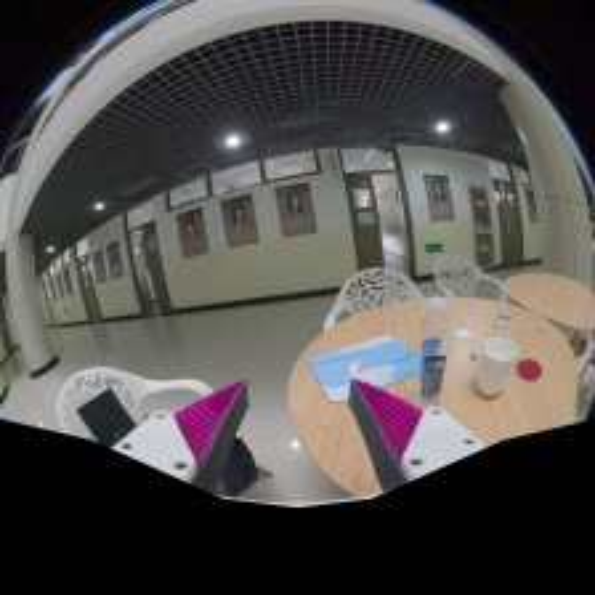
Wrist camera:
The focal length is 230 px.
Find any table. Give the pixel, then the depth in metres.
x=336, y=434, 0.4m

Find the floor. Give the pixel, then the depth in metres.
x=227, y=341, 2.9m

